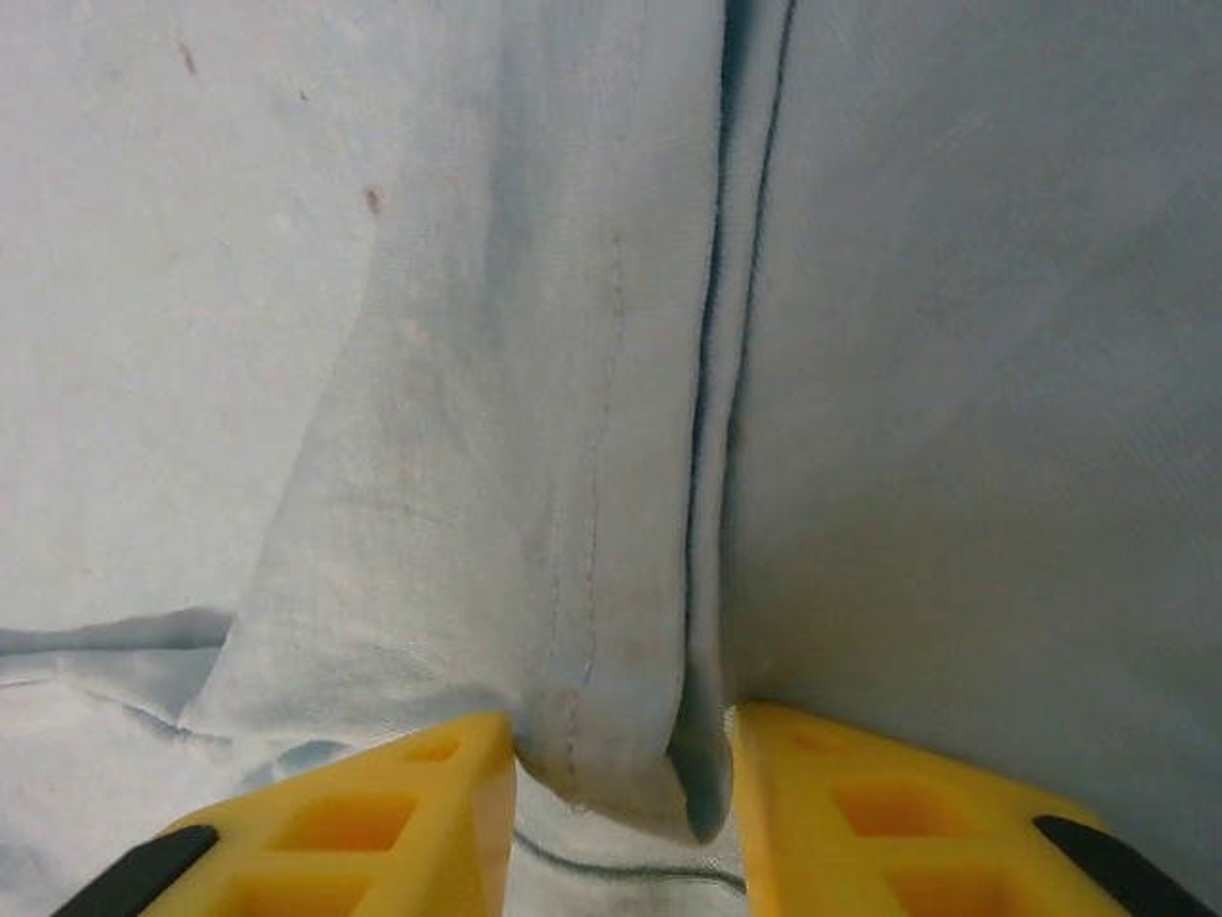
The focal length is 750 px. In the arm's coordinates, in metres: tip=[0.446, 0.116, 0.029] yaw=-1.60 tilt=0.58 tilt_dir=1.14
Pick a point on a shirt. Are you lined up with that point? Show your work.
Shirt: at (611, 574)
Where the gripper would land: (622, 741)
Gap right in the image ≈ -0.003 m
Gap up in the image ≈ 0.022 m
Image right, in the arm's axes = (cos(yaw), sin(yaw)) = (cos(-1.60), sin(-1.60)) = (-0.029, -1.000)
Image up, in the arm's axes = (-sin(yaw), cos(yaw)) = (1.000, -0.029)
Move = gap right · image right + gap up · image up = -0.003 · (-0.029, -1.000) + 0.022 · (1.000, -0.029) = (0.022, 0.002) m
Target = tip + move = (0.446, 0.116) + (0.022, 0.002) = (0.468, 0.118) m
Length of the move = √(0.022² + 0.002²) = 0.022 m
Lined up (within 0.02 m)? 0.022 ≥ 0.02, so no
